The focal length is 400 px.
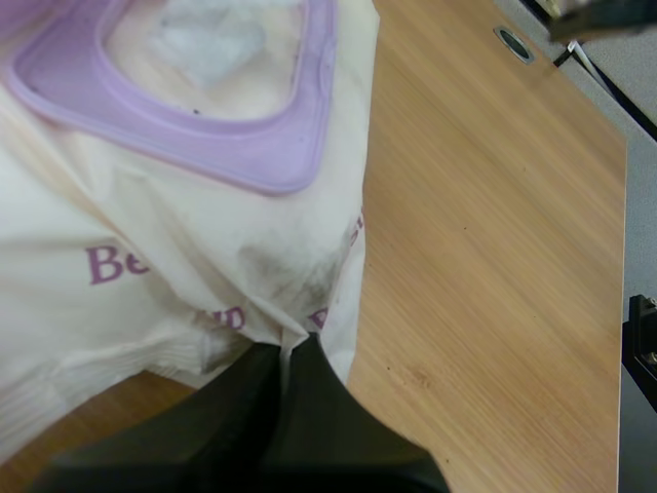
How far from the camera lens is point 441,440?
171 mm

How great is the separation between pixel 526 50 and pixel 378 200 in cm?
51.0

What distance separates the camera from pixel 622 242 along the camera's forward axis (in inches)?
15.41

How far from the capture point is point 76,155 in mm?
117

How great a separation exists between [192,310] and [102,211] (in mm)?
40

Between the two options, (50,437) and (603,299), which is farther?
(603,299)

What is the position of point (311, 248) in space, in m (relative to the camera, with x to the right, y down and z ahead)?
(-0.008, 0.001, 0.132)

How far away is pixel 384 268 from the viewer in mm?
203

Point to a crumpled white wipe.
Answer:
[206, 42]

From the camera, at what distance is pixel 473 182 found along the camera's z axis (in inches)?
11.58

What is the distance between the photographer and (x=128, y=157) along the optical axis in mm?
118

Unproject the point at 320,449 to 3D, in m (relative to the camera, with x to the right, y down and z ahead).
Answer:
(-0.002, 0.029, 0.057)

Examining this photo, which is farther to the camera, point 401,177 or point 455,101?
point 455,101

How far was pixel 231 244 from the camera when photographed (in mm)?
120

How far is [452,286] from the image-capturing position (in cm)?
22.4

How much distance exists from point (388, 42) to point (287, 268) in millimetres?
286

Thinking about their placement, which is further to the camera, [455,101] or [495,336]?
[455,101]

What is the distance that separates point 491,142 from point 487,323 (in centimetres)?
18.8
